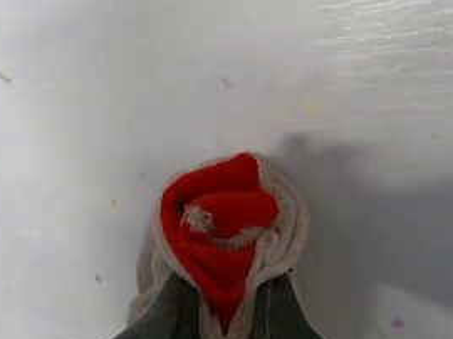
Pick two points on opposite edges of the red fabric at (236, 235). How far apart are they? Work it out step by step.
Physical span ≈ 2.1 cm
Edges: (181, 263), (277, 215)
Span in pixels = √((277 − 181)² + (263 − 215)²) = 107 px
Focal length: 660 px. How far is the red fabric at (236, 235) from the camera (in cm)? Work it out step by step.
Distance from the camera = focal length × physical span / span in pixels = 660 × 2.1 / 107 = 13.0 cm
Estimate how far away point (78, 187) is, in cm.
21.6
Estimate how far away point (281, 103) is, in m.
0.143
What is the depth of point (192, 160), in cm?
17.2
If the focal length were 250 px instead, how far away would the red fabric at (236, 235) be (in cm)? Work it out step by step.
Distance from the camera = focal length × physical span / span in pixels = 250 × 2.1 / 107 = 4.9 cm
